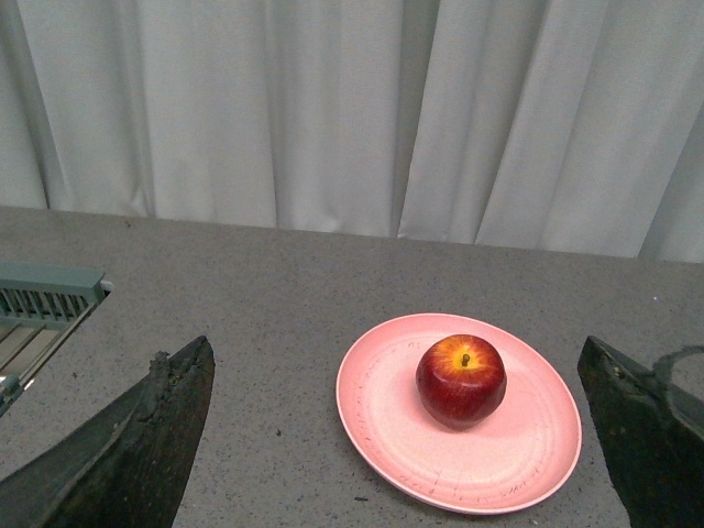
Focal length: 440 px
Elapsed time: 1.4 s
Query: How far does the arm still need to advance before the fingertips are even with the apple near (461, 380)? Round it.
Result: Approx. 20 cm.
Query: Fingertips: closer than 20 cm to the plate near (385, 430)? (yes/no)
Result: no
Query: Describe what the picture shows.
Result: A red apple with a yellow patch on top sits on a pink plate on a speckled grey table, with a pale curtain behind and dark gripper fingers at the sides.
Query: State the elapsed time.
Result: The elapsed time is 1.4 s.
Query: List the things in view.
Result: Apple, pink plate, table, curtain, green slatted object, gripper fingers
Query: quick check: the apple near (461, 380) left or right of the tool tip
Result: Right, that's it.
